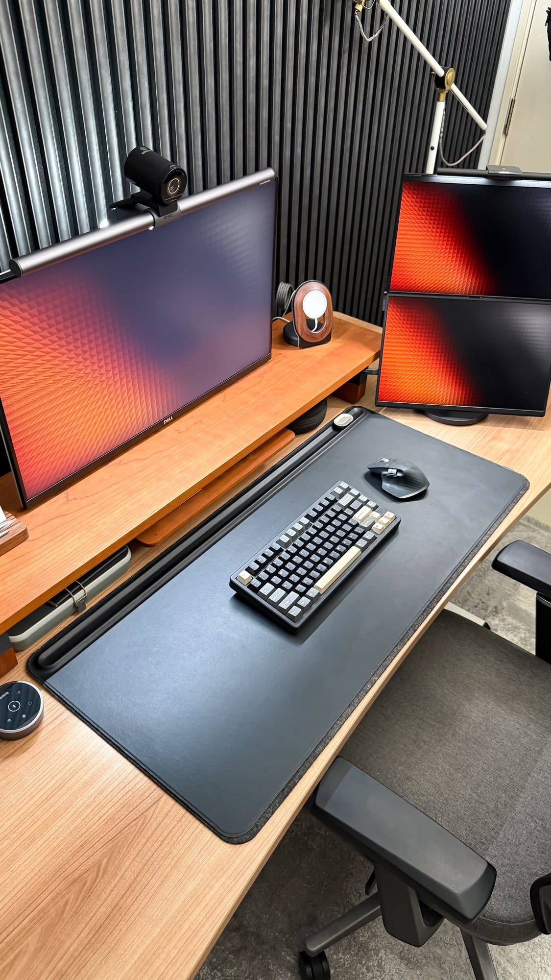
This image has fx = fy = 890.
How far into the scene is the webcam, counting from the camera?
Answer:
1.3 metres
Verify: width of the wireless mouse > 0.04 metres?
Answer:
Yes
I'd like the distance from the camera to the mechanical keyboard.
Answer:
1.5 metres
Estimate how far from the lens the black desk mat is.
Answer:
1.3 metres
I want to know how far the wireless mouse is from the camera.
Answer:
1.7 metres
